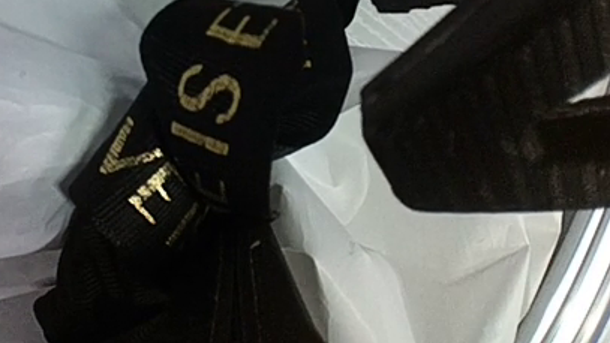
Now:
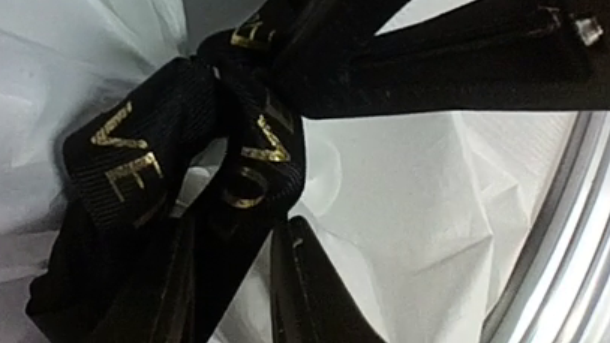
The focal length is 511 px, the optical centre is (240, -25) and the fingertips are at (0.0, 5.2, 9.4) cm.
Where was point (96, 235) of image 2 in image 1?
[111, 255]
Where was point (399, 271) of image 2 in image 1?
[431, 282]
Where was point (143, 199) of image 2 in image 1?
[171, 214]
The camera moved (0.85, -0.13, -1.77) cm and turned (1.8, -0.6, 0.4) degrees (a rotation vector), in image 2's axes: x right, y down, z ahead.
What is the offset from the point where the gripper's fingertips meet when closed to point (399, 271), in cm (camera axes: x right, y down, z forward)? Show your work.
In image 1: (431, 282)
Lens distortion: too large to triangulate
Depth ≈ 12.9 cm
Right of the camera ≈ 4.7 cm
Down from the camera ≈ 8.8 cm
Offset = (right, down, depth) - fingertips = (4.7, 8.8, 12.9) - (0.0, 5.2, 9.4) = (4.7, 3.6, 3.5) cm
Between the fingers? no
